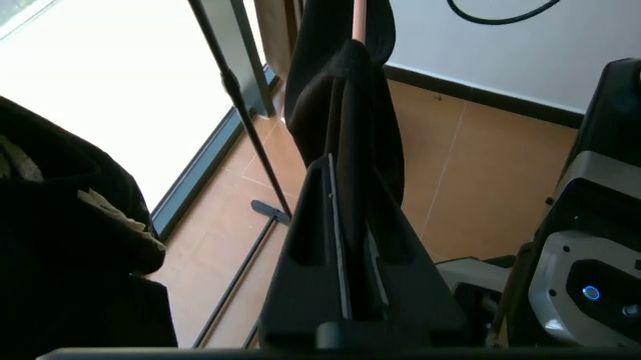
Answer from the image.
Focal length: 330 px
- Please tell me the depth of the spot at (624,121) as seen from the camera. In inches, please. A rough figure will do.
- 18 in
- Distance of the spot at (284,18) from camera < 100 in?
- Yes
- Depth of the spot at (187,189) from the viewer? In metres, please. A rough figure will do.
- 1.51 m
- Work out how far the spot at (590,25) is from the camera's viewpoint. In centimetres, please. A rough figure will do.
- 114 cm
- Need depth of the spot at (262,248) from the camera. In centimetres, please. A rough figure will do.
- 137 cm
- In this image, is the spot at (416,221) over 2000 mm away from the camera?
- No
